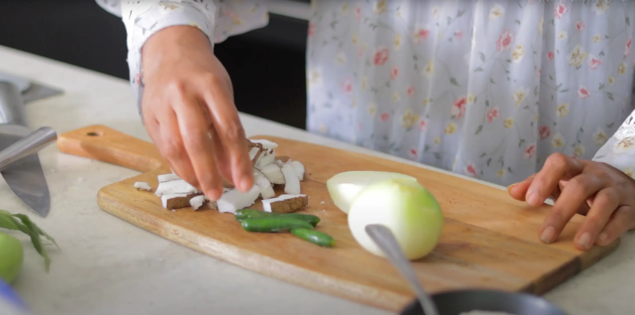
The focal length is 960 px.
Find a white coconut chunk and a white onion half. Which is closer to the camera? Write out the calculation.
White coconut chunk: pixel (285, 203), depth ~ 91.6 cm
White onion half: pixel (397, 216), depth ~ 81.6 cm
Depths: 81.6 < 91.6
Closer to the camera: white onion half
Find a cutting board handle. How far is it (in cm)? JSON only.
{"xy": [110, 147], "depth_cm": 104.4}
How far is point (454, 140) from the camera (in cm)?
130.9
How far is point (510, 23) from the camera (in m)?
1.208
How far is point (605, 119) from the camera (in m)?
1.220
